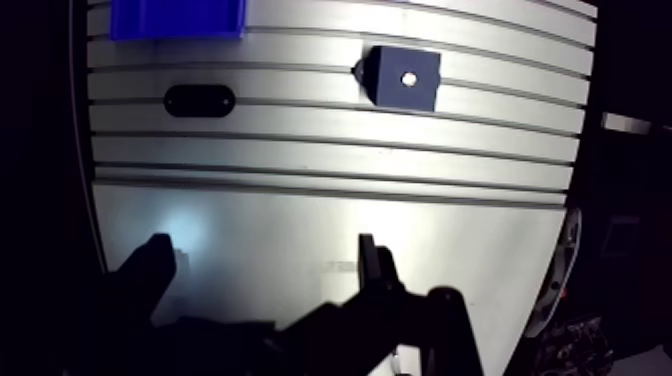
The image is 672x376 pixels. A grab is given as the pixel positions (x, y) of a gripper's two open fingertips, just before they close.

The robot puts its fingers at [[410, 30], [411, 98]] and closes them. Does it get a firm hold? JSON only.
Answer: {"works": false, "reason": "finger_hits_object"}

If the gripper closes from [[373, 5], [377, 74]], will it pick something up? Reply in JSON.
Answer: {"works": false, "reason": "finger_hits_object"}

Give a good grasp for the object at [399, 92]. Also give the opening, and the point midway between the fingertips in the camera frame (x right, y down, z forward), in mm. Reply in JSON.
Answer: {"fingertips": [[393, 111], [399, 41]], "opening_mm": 90, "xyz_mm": [81, -154, 462]}

